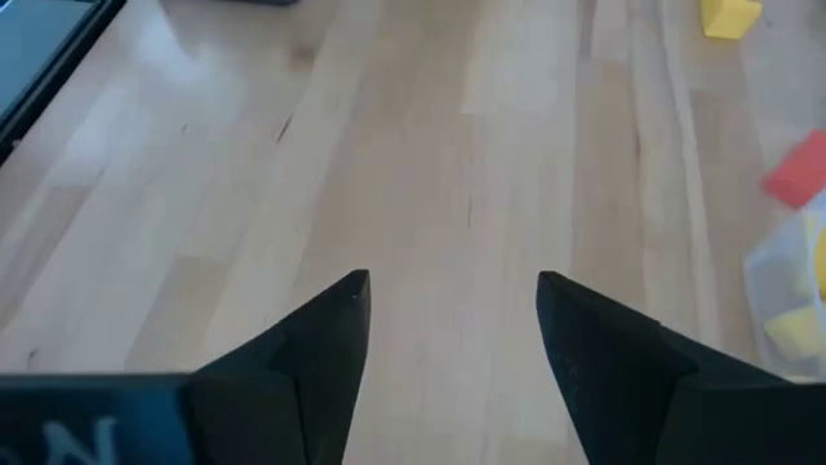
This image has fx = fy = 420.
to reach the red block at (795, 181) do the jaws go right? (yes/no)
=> yes
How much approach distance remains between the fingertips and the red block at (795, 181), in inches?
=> 7.9 inches
